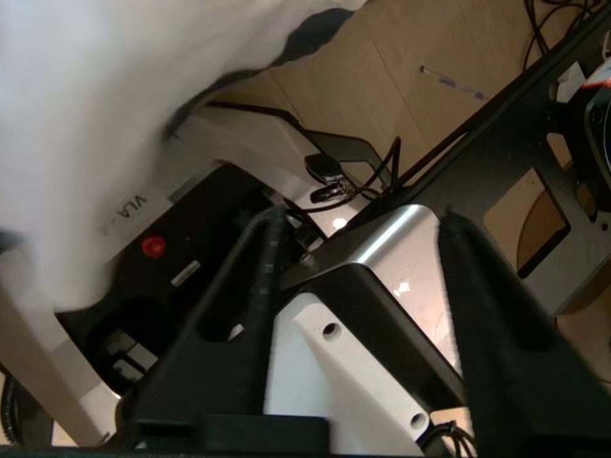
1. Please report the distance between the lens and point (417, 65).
Maybe 91.8 cm.
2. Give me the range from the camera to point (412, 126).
Its depth is about 94.0 cm.
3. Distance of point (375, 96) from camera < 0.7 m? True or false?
false
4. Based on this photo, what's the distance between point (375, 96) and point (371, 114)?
Roughly 4.5 cm in a straight line.
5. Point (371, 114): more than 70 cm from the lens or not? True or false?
true
